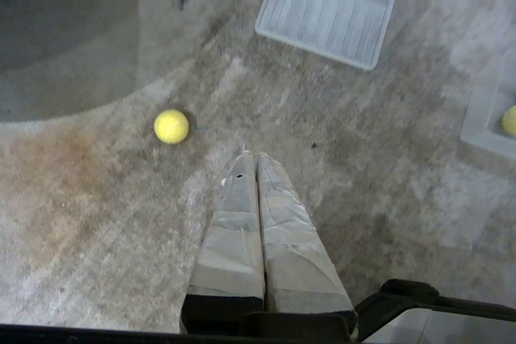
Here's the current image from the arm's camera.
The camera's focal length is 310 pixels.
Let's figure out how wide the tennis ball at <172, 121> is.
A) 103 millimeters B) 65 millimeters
B) 65 millimeters
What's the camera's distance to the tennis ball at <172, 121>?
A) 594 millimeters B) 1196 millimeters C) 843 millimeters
A) 594 millimeters
